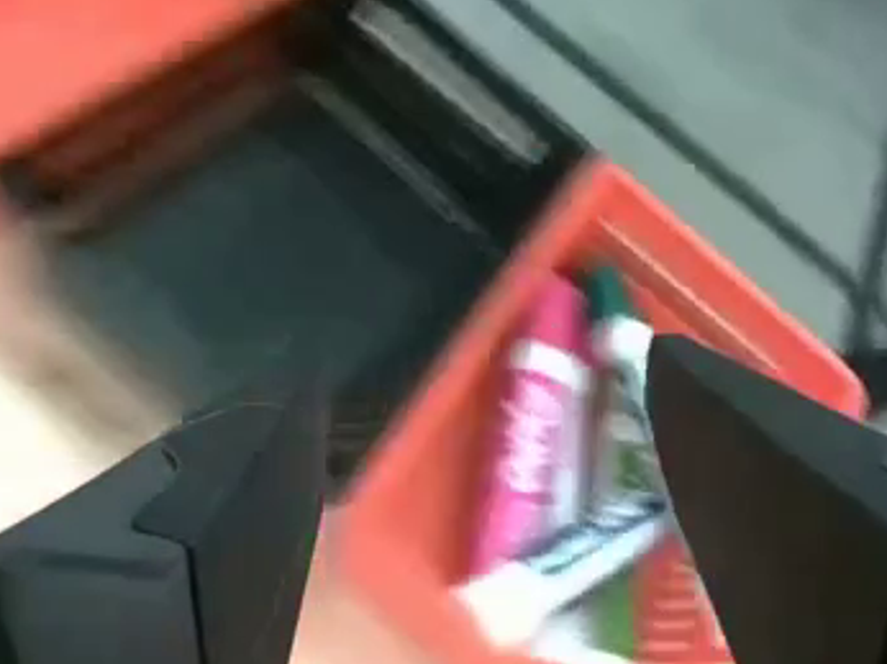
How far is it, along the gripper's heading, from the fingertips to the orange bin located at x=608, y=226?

Looks like 16.4cm.

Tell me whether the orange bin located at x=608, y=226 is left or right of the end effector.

I'm going with right.

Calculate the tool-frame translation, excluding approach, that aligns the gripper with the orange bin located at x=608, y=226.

It's 5.5cm right and 4.5cm down in the gripper's frame.

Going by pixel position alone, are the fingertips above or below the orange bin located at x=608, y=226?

In the 2D image, the fingertips are below the orange bin located at x=608, y=226.

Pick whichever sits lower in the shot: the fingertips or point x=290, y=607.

In the shot, point x=290, y=607 appears lower than the fingertips.

